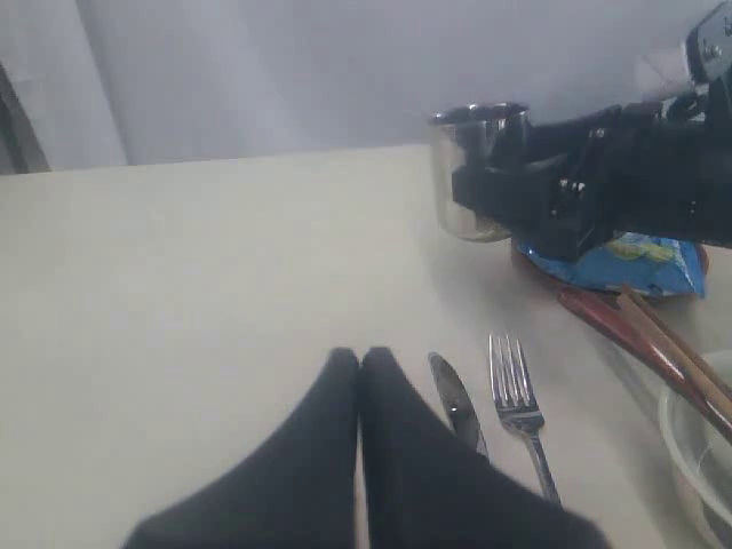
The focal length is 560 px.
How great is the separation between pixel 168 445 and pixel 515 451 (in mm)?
201

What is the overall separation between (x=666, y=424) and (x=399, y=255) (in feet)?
0.88

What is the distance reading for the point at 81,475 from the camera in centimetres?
32.0

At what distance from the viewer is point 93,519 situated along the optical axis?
296 millimetres

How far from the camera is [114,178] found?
65.6 cm

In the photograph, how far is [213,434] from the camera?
340 millimetres

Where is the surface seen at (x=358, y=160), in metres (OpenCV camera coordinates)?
(-0.006, -0.107, 0.678)

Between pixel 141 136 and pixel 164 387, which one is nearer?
pixel 164 387

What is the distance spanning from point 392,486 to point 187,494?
0.921ft

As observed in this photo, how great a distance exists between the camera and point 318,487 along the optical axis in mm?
64

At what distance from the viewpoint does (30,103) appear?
765mm

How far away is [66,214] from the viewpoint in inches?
23.11

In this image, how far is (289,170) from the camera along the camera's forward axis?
2.167 feet

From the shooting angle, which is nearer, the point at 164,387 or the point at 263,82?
the point at 164,387

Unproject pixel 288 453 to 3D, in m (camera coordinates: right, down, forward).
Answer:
(-0.010, 0.027, 0.074)

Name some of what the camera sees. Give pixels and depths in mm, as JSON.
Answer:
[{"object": "blue snack bag", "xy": [618, 259], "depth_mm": 390}]

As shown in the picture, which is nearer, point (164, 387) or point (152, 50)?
point (164, 387)

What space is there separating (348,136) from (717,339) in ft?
1.80
